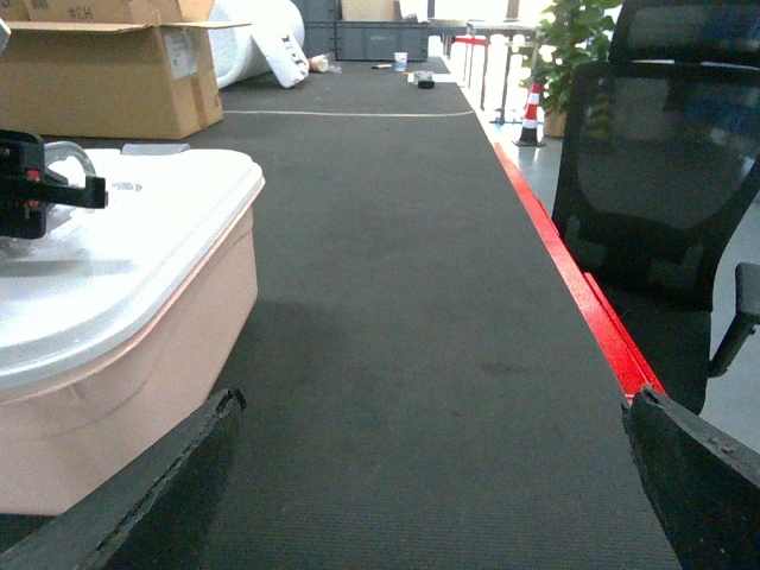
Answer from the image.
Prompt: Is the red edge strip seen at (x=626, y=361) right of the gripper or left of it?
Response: Right

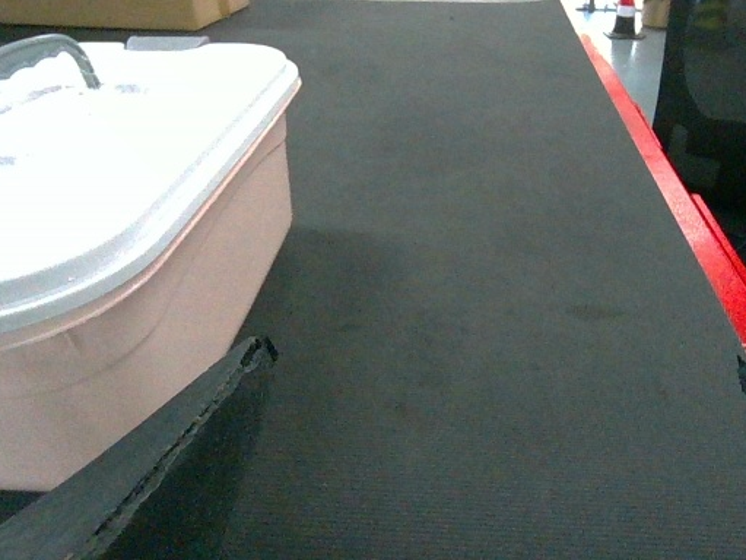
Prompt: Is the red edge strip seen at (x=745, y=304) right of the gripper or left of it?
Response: Right

